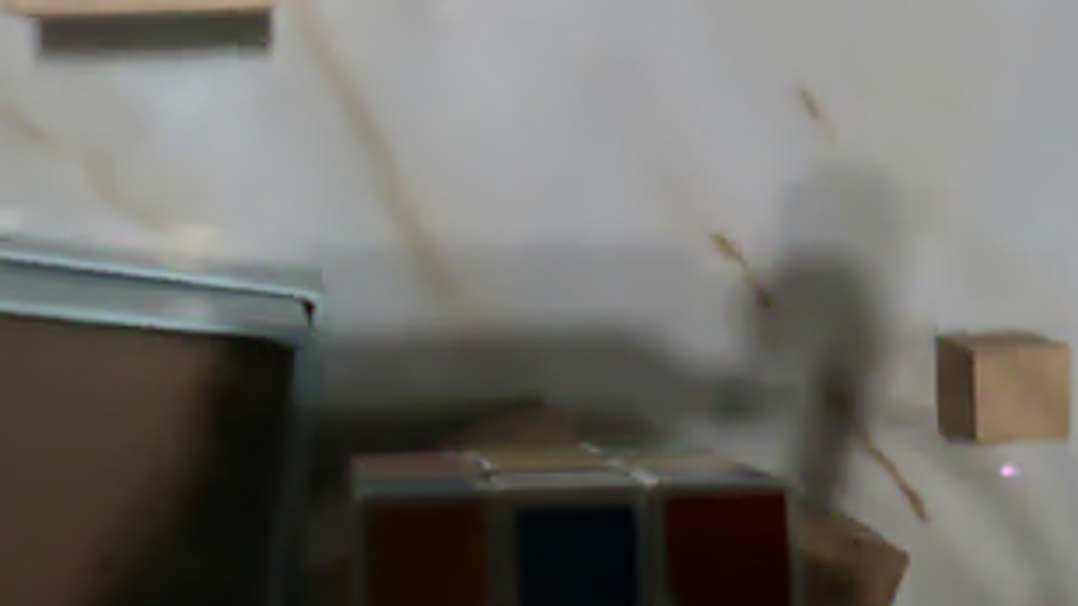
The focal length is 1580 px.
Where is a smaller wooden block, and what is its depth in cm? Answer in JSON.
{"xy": [1006, 373], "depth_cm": 33.0}
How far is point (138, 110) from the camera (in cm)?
33.3
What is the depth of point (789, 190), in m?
0.341
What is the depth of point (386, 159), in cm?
33.7
